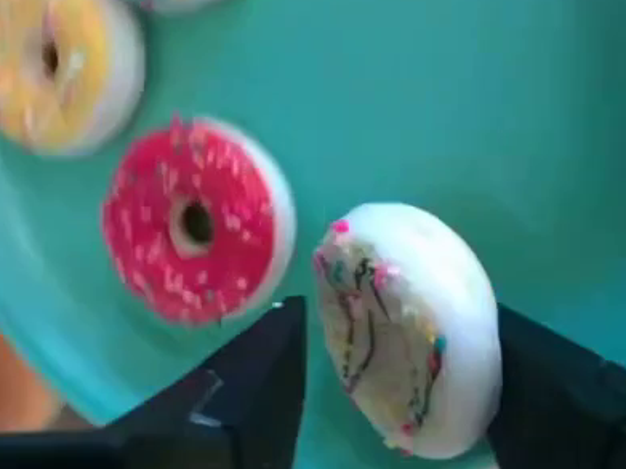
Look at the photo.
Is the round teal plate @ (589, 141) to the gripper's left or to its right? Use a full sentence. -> Relative to my fingers, the round teal plate @ (589, 141) is on my right.
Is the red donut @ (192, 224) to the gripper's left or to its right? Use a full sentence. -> Relative to my fingers, the red donut @ (192, 224) is on my left.
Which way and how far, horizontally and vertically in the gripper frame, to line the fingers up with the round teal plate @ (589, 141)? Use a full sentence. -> To center the round teal plate @ (589, 141) on the tool axis, the gripper moves 3.9 centimeters right and 3.7 centimeters up.
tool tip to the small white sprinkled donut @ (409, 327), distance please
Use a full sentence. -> The Euclidean distance from the gripper fingertips to the small white sprinkled donut @ (409, 327) is 2.5 centimeters.
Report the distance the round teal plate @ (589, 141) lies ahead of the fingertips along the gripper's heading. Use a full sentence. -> The approach-axis offset between the TCP and the round teal plate @ (589, 141) is 1.0 centimeters.
